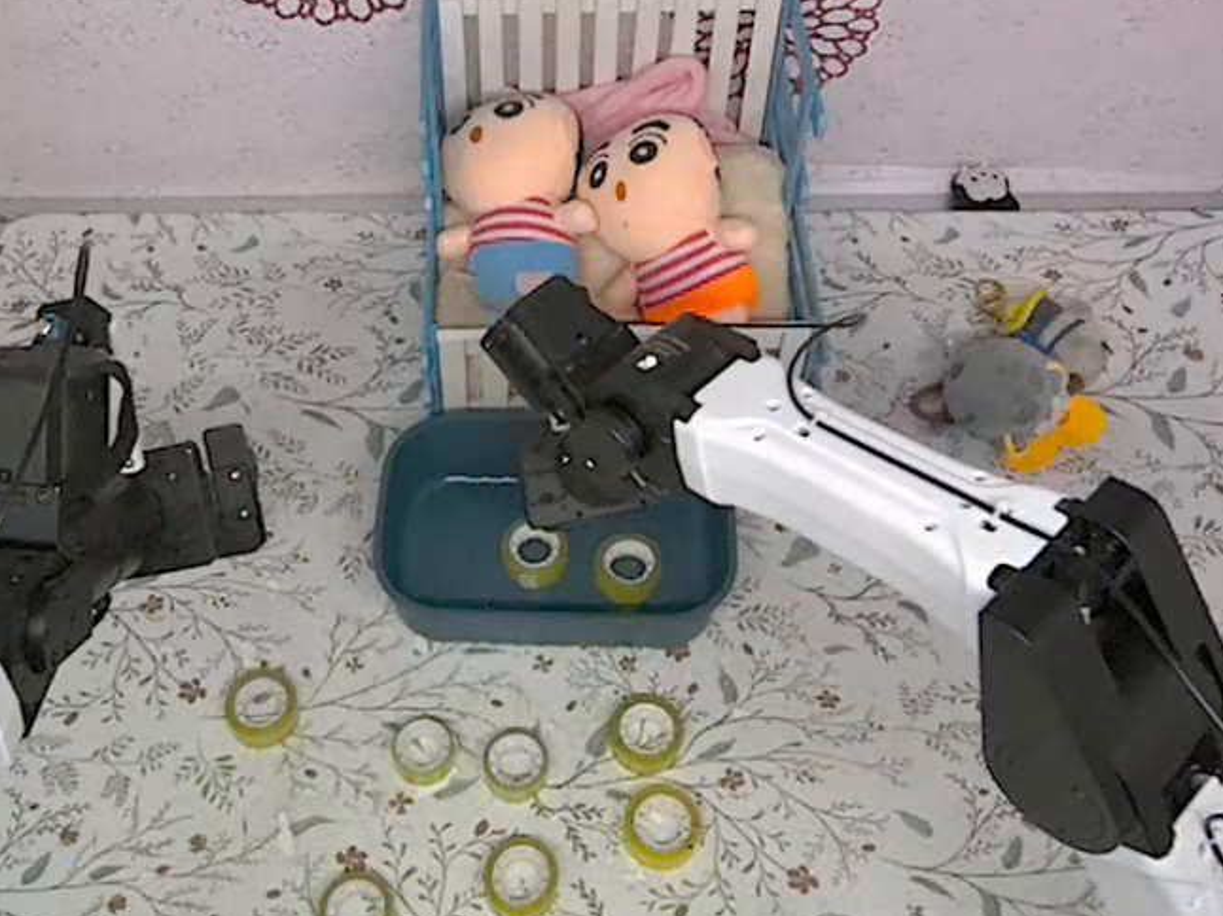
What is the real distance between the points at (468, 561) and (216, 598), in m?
0.180
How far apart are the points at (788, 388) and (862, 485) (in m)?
0.072
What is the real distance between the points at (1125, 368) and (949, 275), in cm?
15.9
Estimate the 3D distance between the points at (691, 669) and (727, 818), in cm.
10.5
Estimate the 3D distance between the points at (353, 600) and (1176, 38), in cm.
80.3
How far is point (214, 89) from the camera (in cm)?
119.2
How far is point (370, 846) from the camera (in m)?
0.888
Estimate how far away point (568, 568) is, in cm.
100.1
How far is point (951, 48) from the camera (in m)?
1.180
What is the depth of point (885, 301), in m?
1.182
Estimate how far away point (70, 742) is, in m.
0.932
